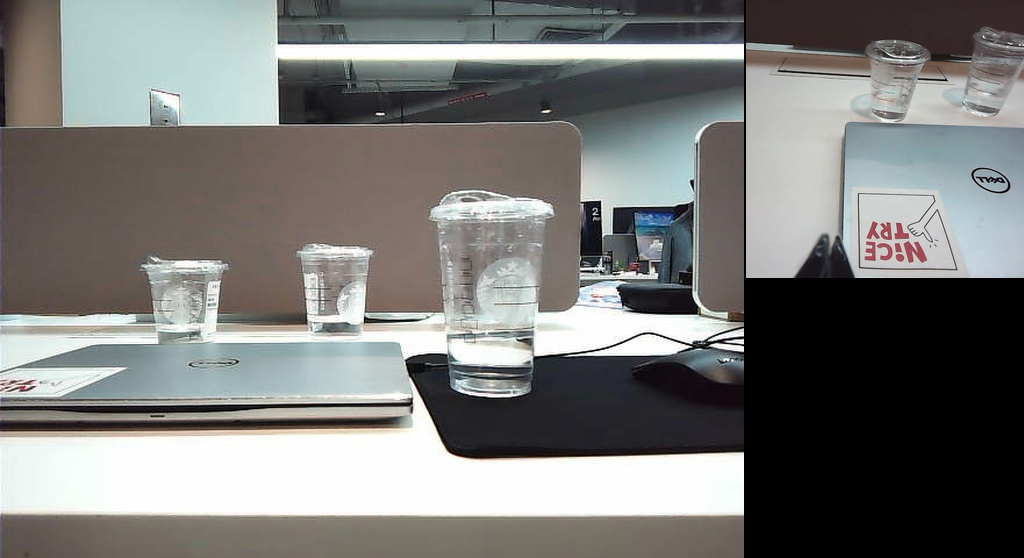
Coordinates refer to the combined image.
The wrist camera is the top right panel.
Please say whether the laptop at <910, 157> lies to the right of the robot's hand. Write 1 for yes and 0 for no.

1

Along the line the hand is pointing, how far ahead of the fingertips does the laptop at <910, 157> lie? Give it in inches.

8.0 in from the fingertips.

